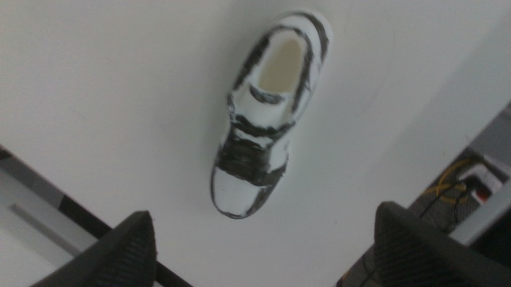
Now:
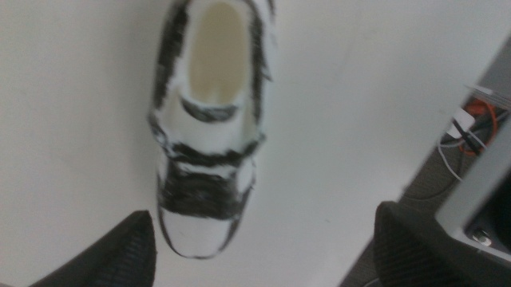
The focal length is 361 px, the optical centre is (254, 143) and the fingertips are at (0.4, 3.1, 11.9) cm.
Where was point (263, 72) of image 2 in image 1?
[305, 84]
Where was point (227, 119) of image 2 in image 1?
[273, 104]
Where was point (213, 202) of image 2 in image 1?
[251, 168]
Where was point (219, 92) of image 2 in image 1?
[274, 90]
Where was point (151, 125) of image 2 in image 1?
[227, 99]
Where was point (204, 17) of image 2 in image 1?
[278, 47]
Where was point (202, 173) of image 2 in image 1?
[249, 140]
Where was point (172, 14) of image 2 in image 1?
[260, 40]
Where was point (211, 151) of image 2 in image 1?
[259, 124]
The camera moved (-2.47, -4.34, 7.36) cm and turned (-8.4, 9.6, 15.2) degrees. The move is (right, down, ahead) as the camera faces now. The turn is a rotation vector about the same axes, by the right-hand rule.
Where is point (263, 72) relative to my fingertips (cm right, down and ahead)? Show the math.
Same point in image 1: (305, 84)
Lens distortion: small
With the camera's turn undone = (305, 84) rotated by (8.4, -9.6, -15.2) degrees = (221, 25)
Disparity in y = 25 − 72 = -47 px
Pixels from centre = 25 − 143 = -118 px
Depth = (focal length × move down − pixels from centre × move ahead) ÷ disparity = (361 × (-4.34) − (-118) × 7.36) ÷ (-47) = (-1566.74 − (-868.48)) ÷ (-47) = -698.26 ÷ (-47) = 14.9 cm
Right of the camera = (x − centre x) × depth ÷ focal length = (263 − 254) × 14.9 ÷ 361 = 0.4 cm
Down from the camera = (y − centre y) × depth ÷ focal length = (72 − 143) × 14.9 ÷ 361 = -2.9 cm
From the fingertips = (right, down, depth) − fingertips = (0.4, -2.9, 14.9) − (0.4, 3.1, 11.9) = (0.0, -6.0, 3.0) cm
Would the fingertips close on that exact spot? no
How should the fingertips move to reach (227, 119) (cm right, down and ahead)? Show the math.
Same point in image 1: (273, 104)
Lens distortion: small
With the camera's turn undone = (273, 104) rotated by (8.4, -9.6, -15.2) degrees = (194, 54)
Disparity in y = 54 − 119 = -65 px
Pixels from centre = 54 − 143 = -89 px
Depth = (focal length × move down − pixels from centre × move ahead) ÷ disparity = (361 × (-4.34) − (-89) × 7.36) ÷ (-65) = (-1566.74 − (-655.04)) ÷ (-65) = -911.7 ÷ (-65) = 14.0 cm
Right of the camera = (x − centre x) × depth ÷ focal length = (227 − 254) × 14.0 ÷ 361 = -1.0 cm
Down from the camera = (y − centre y) × depth ÷ focal length = (119 − 143) × 14.0 ÷ 361 = -0.9 cm
From the fingertips = (right, down, depth) − fingertips = (-1.0, -0.9, 14.0) − (0.4, 3.1, 11.9) = (-1.4, -4.0, 2.1) cm
Would the fingertips close on that exact spot? no
